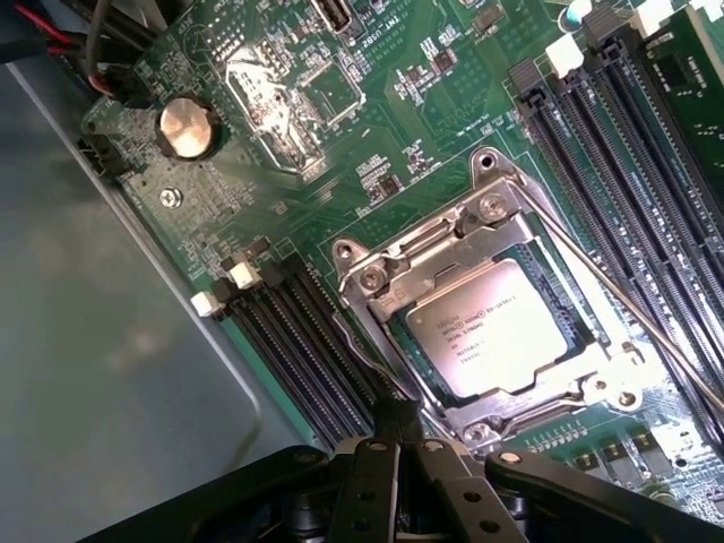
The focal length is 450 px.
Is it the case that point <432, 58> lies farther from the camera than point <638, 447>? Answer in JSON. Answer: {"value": false}
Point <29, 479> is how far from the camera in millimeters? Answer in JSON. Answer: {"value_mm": 103}
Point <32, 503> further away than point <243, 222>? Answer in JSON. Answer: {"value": false}
